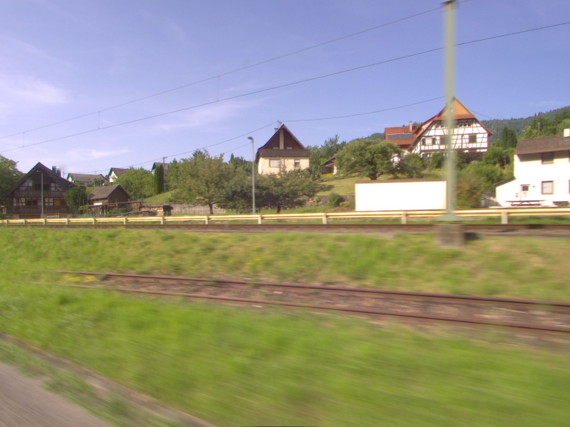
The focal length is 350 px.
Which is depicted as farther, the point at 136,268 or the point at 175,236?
the point at 175,236

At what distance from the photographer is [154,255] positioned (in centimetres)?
1095

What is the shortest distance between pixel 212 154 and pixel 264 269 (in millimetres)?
28358

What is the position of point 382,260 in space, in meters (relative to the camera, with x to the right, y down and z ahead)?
(2.32, 1.09, 8.41)

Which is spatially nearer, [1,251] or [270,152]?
[1,251]

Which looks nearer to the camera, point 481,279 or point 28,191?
point 481,279

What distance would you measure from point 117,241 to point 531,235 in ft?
41.3

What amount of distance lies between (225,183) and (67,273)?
24367 millimetres

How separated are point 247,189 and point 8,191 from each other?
47.5 m

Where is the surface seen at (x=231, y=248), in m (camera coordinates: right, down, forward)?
(-1.62, 1.00, 10.37)

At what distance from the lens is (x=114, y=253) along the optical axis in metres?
11.2

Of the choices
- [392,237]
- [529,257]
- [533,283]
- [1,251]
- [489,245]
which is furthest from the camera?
[1,251]

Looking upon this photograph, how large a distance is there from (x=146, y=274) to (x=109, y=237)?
474cm

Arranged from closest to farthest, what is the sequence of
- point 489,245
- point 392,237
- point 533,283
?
point 533,283
point 489,245
point 392,237

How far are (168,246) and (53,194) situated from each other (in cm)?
5787

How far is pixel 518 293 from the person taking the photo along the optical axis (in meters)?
6.55

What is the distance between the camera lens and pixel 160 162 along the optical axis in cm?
7157

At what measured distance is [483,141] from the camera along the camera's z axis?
58.4 meters

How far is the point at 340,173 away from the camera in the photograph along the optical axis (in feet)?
151

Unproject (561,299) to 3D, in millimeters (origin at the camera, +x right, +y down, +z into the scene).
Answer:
(4803, 1436, 6159)

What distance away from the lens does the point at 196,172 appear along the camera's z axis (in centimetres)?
3366

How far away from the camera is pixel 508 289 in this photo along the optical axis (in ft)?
22.0

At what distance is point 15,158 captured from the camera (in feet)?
222
